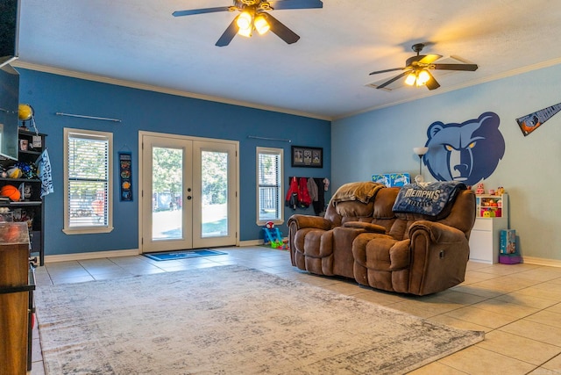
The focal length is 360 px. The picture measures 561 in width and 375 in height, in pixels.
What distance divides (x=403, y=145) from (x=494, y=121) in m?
1.59

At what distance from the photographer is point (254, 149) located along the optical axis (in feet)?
23.0

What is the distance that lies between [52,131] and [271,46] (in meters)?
3.27

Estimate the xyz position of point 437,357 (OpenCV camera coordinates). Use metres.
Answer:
(0.87, 0.94, 2.01)

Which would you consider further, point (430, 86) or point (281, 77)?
point (281, 77)

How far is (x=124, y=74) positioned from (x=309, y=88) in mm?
2837

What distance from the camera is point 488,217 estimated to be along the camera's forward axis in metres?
5.05

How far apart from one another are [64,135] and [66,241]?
148 centimetres

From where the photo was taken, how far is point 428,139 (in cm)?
627

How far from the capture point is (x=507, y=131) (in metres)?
5.25

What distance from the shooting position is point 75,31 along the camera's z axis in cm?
390

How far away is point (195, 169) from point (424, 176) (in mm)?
3956

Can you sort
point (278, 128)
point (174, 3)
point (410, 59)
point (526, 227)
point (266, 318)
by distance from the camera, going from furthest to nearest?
point (278, 128), point (526, 227), point (410, 59), point (174, 3), point (266, 318)

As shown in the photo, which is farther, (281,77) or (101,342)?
(281,77)

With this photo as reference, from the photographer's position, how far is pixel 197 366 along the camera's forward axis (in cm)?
191

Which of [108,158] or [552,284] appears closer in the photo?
[552,284]

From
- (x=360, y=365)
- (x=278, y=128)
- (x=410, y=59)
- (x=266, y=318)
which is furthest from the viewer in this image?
(x=278, y=128)

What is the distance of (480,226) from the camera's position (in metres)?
5.11

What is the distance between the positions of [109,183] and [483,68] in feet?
18.5

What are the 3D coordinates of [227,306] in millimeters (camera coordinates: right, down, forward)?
(-432, 972, 2975)

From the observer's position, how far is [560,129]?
4.74m

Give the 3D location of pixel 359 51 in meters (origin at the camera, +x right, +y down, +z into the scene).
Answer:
(0.97, -1.66, 4.47)

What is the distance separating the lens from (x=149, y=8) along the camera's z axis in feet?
11.3
